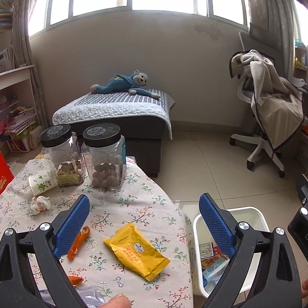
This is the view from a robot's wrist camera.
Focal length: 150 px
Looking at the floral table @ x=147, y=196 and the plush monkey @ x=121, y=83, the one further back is the plush monkey.
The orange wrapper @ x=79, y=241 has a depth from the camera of 24.1 centimeters.
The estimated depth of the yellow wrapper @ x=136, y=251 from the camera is 24.2 centimeters.
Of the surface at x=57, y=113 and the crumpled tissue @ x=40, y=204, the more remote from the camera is the surface at x=57, y=113.
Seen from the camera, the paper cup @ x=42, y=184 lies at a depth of 31.5 centimeters.
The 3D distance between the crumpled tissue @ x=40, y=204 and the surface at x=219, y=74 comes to 137.8 centimeters.
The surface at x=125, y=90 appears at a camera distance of 84.0 centimeters.
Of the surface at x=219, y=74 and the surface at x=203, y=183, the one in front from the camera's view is the surface at x=203, y=183.
